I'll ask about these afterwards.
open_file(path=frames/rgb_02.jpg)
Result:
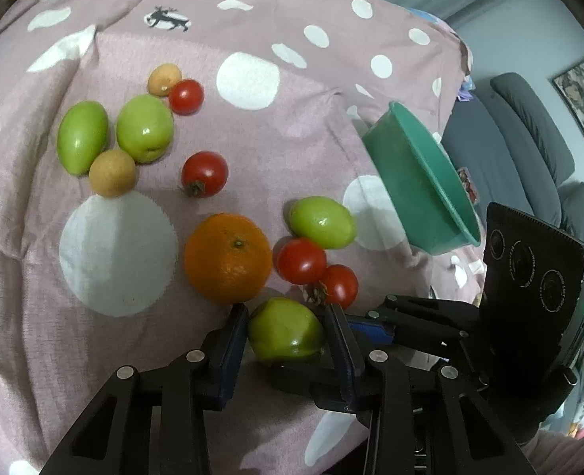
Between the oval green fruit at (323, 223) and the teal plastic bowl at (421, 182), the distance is 10.9 cm.
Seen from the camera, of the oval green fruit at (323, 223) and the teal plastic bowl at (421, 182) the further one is the teal plastic bowl.
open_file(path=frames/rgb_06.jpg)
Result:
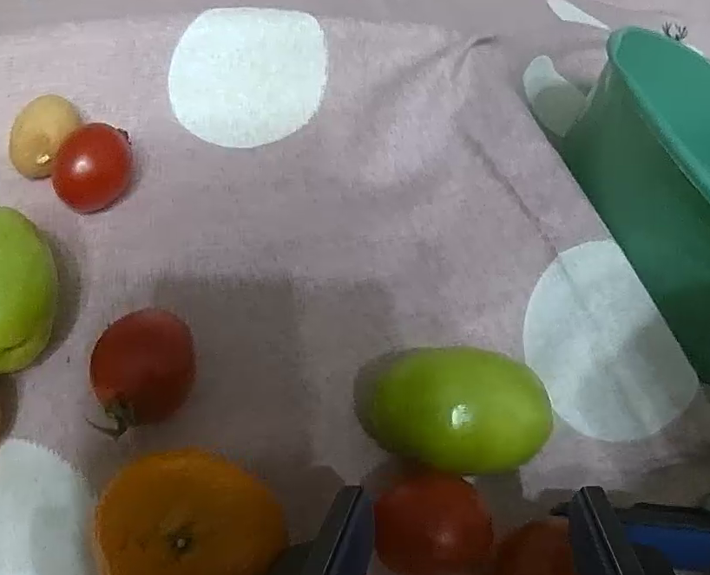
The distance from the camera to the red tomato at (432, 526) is 11.5 cm.
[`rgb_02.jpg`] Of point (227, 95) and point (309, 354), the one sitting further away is point (227, 95).
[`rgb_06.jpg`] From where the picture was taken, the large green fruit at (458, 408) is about 12.8 cm away.
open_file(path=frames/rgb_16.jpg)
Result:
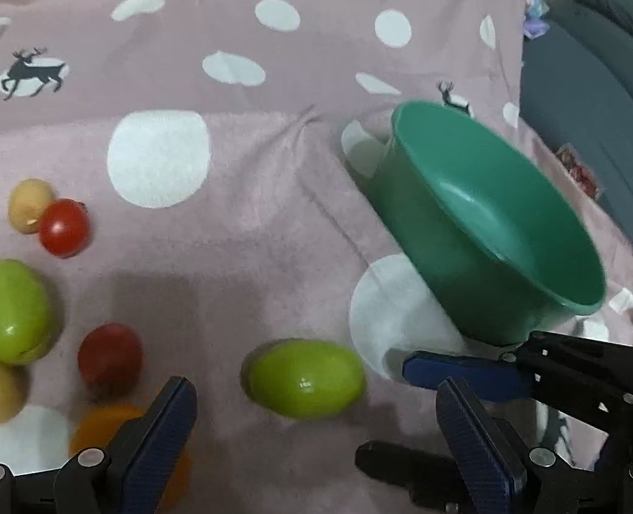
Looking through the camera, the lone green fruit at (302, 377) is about 14.6 cm away.
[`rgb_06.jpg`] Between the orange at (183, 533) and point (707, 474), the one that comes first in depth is the orange at (183, 533).
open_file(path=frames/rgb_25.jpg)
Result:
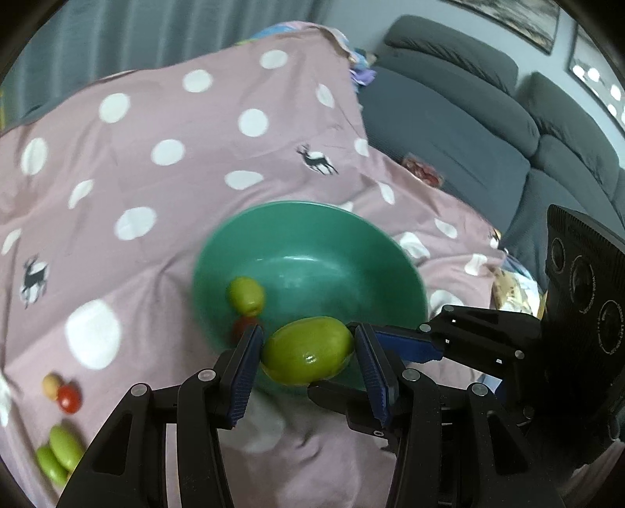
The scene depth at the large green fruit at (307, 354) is 10.5 cm.
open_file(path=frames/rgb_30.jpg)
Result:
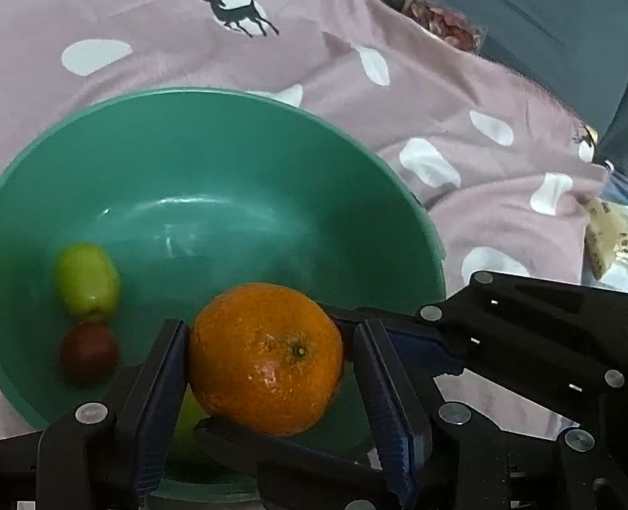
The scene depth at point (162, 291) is 23.4 cm.
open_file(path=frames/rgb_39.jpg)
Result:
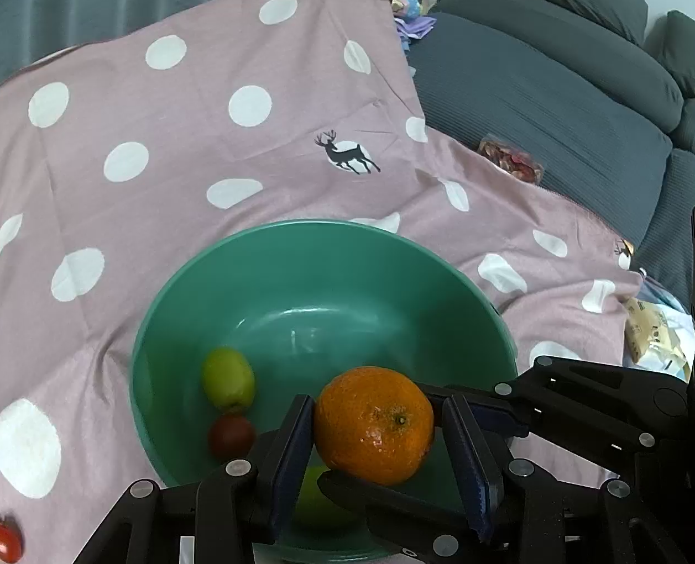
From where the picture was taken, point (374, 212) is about 40.7 cm away.
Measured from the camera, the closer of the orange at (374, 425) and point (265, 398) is the orange at (374, 425).
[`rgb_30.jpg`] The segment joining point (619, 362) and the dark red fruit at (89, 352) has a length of 20.8 cm.
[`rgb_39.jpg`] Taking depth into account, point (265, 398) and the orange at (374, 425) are 14.0 cm apart.
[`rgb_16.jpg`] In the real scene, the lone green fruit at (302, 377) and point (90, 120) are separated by 19.1 cm, point to point.
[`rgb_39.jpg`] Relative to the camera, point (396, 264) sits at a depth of 24.3 cm.
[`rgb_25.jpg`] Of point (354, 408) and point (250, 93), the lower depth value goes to point (354, 408).
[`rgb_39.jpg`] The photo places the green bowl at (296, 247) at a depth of 24.1 cm.
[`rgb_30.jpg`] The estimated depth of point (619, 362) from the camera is 10.1 cm.
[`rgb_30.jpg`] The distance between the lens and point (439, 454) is 7.7 cm.
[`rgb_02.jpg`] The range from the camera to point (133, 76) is 13.7 cm.
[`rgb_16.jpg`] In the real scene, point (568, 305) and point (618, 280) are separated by 57.3 cm, point to point.
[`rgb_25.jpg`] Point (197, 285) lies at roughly 17.3 cm from the camera.
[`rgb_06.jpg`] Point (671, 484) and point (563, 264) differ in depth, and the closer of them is point (671, 484).
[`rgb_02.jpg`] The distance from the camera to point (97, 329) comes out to 8.0 cm.
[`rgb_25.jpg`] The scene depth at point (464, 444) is 4.9 cm.
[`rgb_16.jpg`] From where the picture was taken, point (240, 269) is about 20.0 cm away.
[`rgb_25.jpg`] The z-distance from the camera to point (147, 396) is 6.0 cm.
